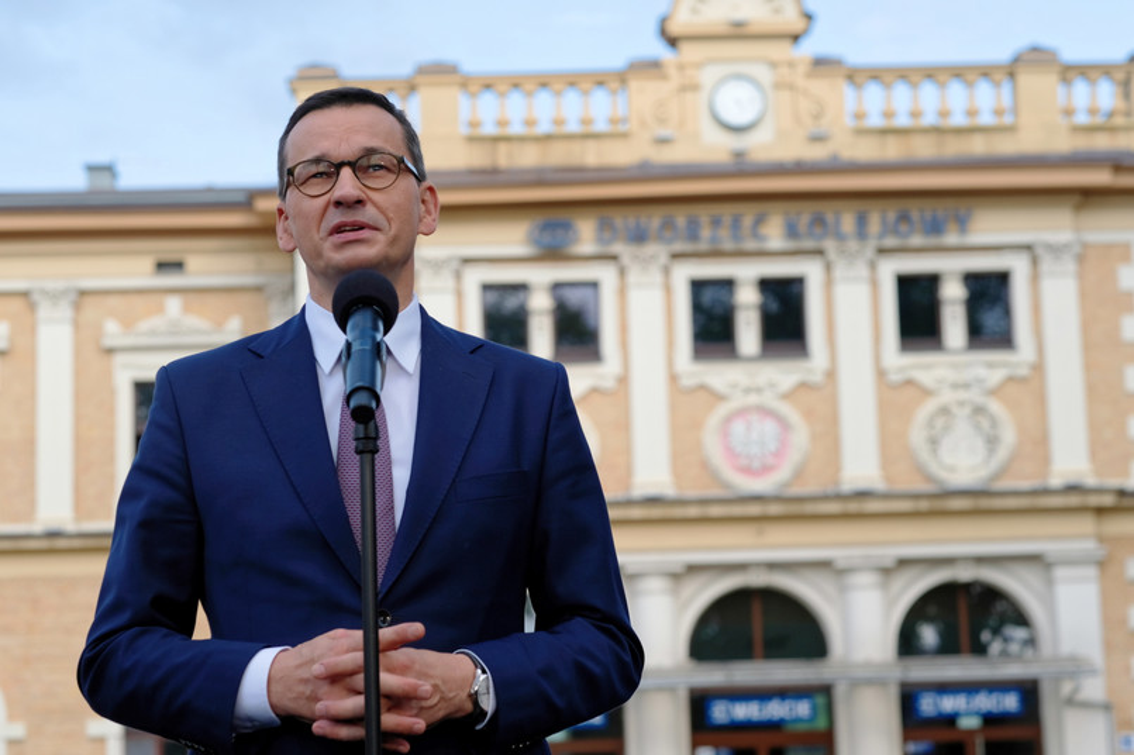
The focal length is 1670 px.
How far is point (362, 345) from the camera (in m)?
2.543
